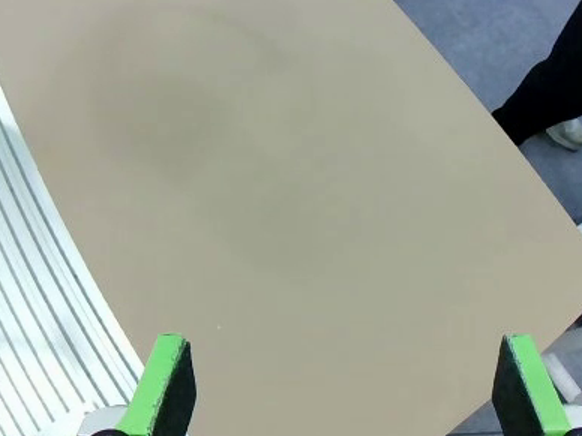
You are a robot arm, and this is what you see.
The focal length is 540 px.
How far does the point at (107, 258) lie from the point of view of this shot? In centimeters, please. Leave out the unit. 67
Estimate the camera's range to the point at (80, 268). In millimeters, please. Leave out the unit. 801
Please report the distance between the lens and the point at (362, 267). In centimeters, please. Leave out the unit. 69
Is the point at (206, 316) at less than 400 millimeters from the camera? No
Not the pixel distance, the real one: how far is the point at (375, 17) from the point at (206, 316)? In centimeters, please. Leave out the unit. 52
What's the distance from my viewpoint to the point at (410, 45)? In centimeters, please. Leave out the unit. 79
